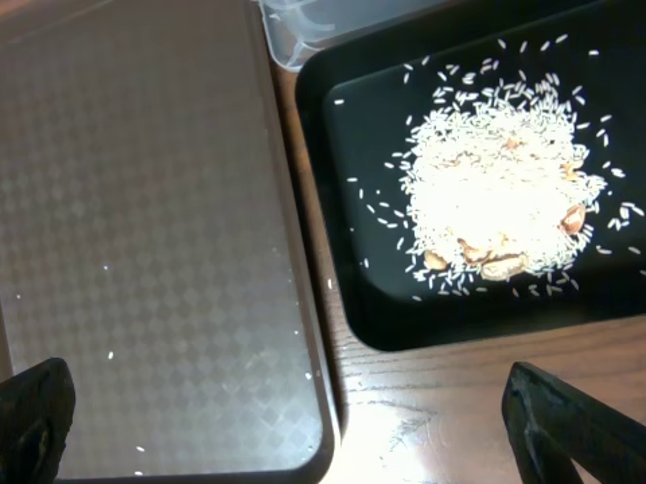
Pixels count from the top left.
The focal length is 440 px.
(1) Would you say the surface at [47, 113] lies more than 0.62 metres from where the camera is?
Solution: no
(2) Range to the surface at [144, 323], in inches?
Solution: Its depth is about 13.2 inches.
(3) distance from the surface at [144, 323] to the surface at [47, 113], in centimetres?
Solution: I get 19.5 centimetres.
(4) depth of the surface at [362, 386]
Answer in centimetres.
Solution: That's 30.5 centimetres.
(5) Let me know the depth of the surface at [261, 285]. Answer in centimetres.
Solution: 31.5 centimetres from the camera.
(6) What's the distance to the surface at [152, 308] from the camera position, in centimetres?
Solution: 33.4 centimetres, roughly.
